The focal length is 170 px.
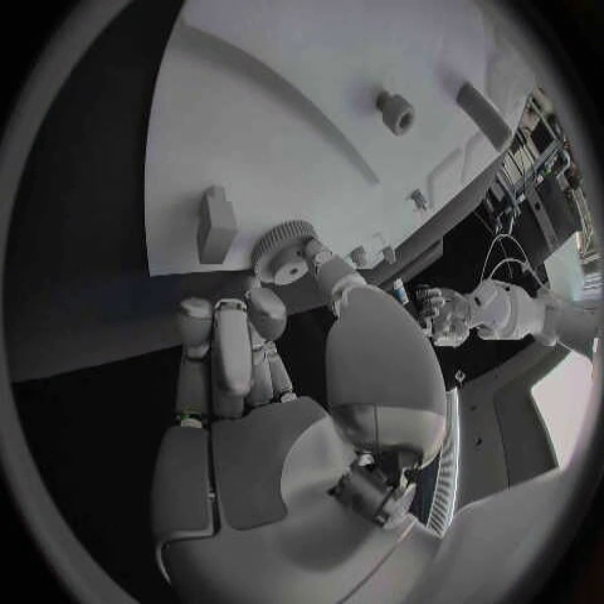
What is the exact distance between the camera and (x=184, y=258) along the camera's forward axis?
0.095 meters

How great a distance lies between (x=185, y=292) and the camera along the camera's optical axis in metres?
0.135

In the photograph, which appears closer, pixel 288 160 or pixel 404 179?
pixel 288 160

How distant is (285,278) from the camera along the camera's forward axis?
15.4cm

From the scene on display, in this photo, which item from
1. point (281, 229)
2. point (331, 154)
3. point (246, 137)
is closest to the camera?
point (246, 137)

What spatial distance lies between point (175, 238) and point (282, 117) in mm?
74

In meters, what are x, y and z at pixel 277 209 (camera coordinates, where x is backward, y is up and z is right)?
(-0.104, 0.047, -0.012)

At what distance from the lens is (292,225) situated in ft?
0.393

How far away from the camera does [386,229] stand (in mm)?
213

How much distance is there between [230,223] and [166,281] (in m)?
0.088

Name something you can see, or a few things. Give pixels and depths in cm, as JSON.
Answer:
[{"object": "small toothed gear", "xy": [287, 249], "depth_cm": 13.0}]

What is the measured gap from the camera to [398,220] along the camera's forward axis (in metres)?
0.207

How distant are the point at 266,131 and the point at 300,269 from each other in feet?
0.337

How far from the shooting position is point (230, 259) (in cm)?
12.4

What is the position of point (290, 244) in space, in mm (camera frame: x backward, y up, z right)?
(-127, 34, -5)

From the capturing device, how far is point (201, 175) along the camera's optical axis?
0.060m

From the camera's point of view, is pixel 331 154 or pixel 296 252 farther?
pixel 296 252

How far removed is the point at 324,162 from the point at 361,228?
0.371 ft
